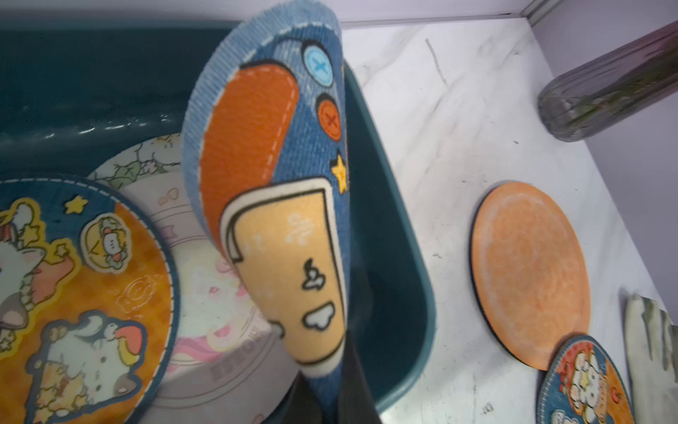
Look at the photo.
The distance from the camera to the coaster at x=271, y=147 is 6.5 centimetres.
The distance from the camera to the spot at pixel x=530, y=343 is 27.4 centimetres.
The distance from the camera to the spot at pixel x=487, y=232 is 28.7 centimetres.
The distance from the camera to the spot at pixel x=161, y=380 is 14.9 centimetres.
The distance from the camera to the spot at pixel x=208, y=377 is 15.9 centimetres.
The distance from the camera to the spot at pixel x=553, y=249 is 32.2 centimetres.
